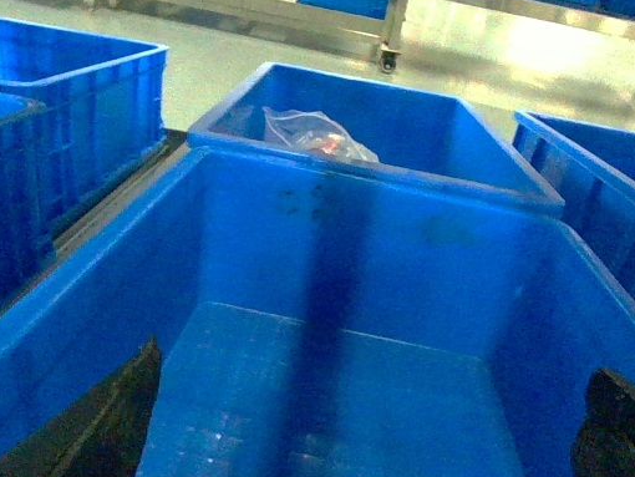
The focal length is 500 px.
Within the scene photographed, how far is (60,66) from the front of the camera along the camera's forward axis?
87.9 cm

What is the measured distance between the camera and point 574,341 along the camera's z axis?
35.5 cm

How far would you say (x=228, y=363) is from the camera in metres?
0.428

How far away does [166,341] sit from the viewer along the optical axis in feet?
1.346

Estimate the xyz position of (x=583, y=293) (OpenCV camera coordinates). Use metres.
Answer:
(0.191, 0.040, 0.361)

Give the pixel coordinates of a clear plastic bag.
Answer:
[315,136]

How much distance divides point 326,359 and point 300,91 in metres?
0.550

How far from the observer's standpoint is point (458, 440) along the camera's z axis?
1.307 feet

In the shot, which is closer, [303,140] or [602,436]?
[602,436]

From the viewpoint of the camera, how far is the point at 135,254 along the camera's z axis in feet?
1.001

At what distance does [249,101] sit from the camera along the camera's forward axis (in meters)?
0.679

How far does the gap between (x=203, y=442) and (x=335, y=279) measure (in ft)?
0.610

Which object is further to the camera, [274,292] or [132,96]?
[132,96]

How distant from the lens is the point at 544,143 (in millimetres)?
763

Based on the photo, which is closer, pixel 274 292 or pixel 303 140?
pixel 274 292

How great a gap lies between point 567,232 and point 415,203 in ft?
0.409

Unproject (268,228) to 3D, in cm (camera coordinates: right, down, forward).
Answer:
(-4.4, -0.8, 45.2)

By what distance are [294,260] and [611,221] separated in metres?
0.356
